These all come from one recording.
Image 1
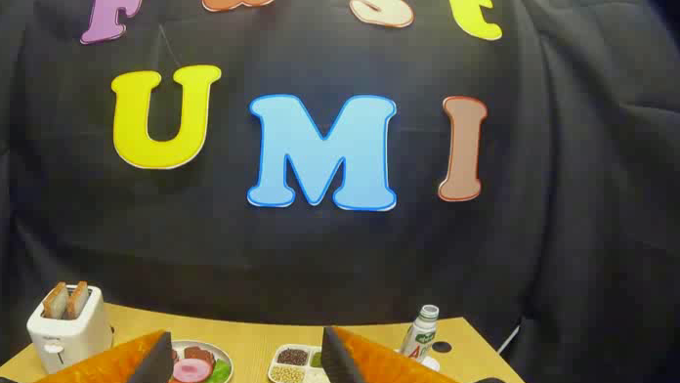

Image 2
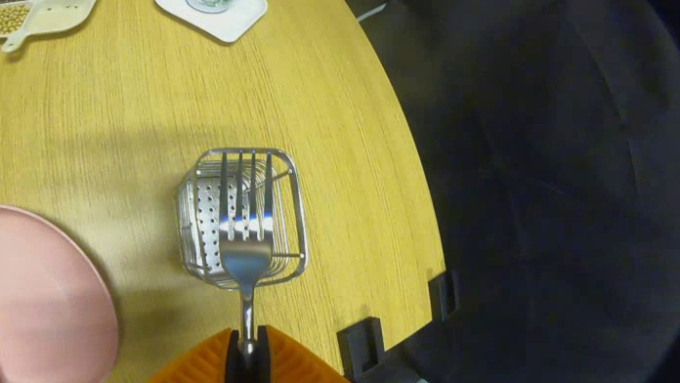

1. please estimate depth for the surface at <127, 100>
25.8 cm
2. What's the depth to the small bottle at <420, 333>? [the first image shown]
58.1 cm
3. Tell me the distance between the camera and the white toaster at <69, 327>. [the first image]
33.2 cm
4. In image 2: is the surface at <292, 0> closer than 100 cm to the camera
Yes
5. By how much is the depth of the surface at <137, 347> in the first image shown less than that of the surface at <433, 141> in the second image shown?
68.4 cm
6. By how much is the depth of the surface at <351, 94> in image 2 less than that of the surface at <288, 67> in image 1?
28.0 cm
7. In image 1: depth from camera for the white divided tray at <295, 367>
56.6 cm
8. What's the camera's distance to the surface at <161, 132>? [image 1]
68.3 cm
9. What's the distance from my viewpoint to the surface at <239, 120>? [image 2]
33.1 cm
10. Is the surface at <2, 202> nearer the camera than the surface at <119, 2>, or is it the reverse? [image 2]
The surface at <2, 202>
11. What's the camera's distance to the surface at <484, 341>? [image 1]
75.8 cm
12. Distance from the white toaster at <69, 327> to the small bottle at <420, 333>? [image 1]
65.1 cm
